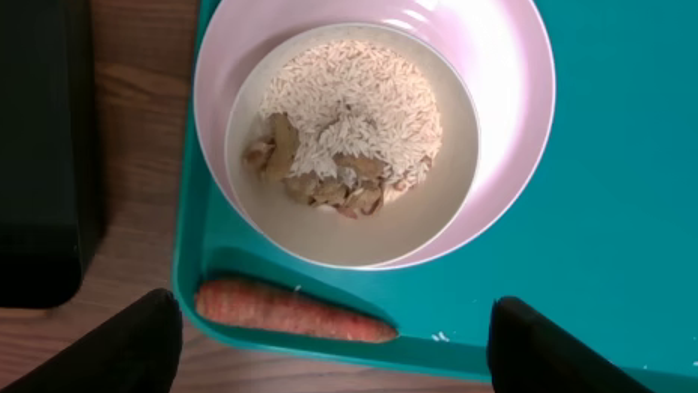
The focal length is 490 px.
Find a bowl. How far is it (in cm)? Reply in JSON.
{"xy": [330, 240], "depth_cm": 26.1}
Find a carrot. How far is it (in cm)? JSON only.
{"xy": [239, 301], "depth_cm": 27.9}
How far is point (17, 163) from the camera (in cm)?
27.7
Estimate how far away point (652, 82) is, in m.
0.28
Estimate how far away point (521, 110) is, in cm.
26.3
